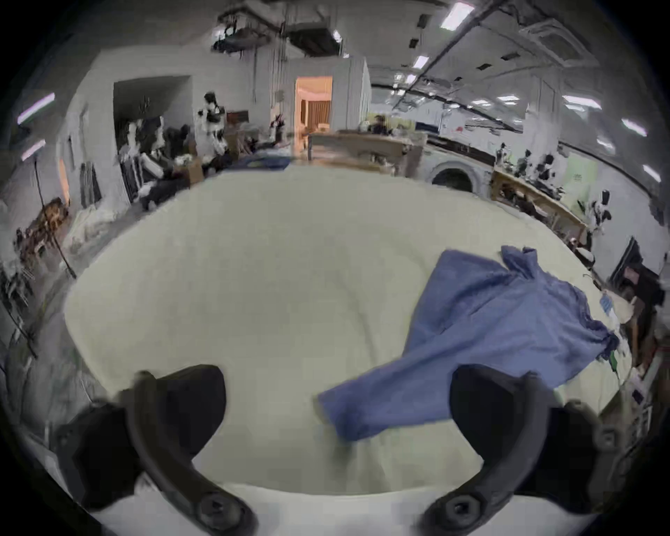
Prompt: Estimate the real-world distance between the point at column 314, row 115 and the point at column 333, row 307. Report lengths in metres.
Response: about 6.476 m

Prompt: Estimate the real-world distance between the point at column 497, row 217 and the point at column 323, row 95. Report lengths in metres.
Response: about 6.136 m

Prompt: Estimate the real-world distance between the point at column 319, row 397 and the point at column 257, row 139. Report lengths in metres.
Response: about 3.973 m

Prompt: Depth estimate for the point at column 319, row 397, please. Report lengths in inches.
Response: about 6.4 in

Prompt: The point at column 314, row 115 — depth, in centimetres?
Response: about 476.2 cm

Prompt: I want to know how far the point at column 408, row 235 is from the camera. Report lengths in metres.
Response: about 0.413 m

